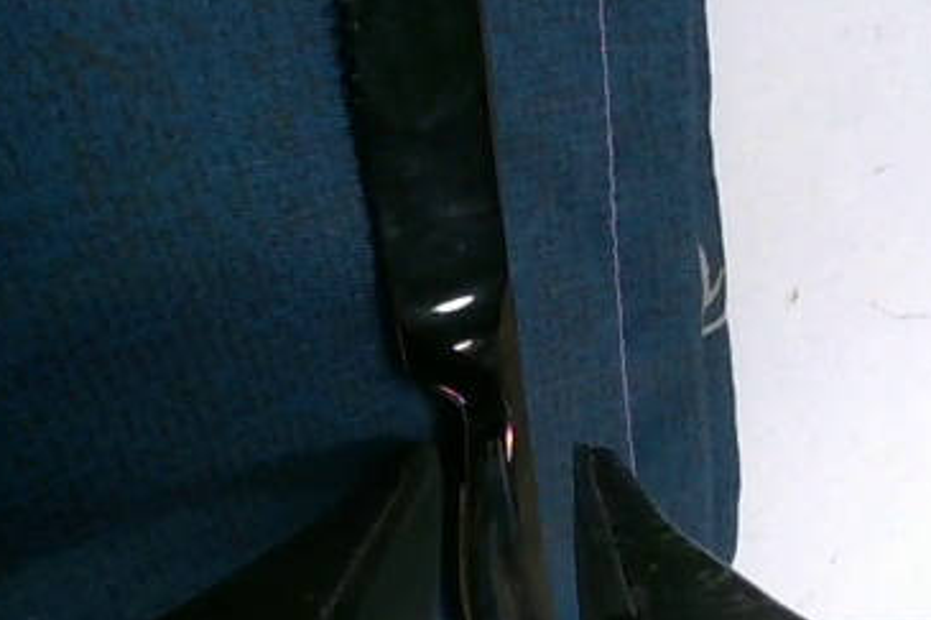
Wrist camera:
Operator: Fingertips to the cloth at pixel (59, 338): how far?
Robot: 6.5 cm
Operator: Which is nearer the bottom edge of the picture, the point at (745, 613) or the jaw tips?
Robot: the point at (745, 613)
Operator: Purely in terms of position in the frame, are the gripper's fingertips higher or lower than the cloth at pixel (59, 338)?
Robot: lower
